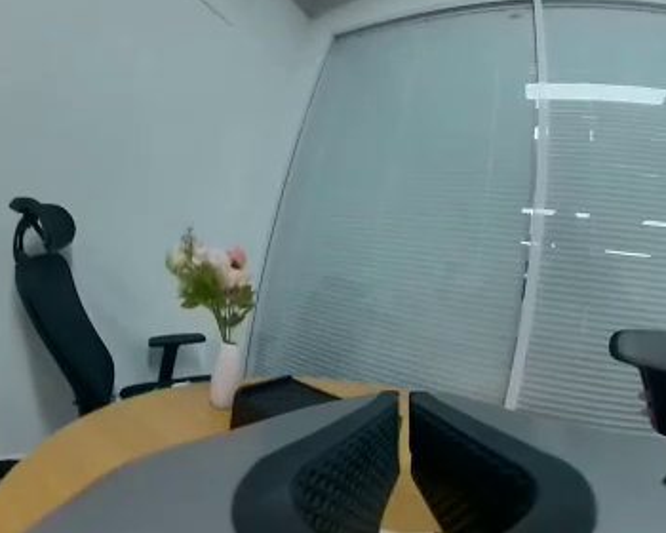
Give the depth of the spot at x=491, y=276 relative to the camera. Roughly is fine. Answer: Looks like 776 mm.
I wonder if the spot at x=626, y=379 is further away from the camera than the spot at x=377, y=8. Answer: no
What's the length of the vector from the spot at x=377, y=8 to the spot at x=284, y=320? Roughly is fine. Answer: Close to 1684 mm.
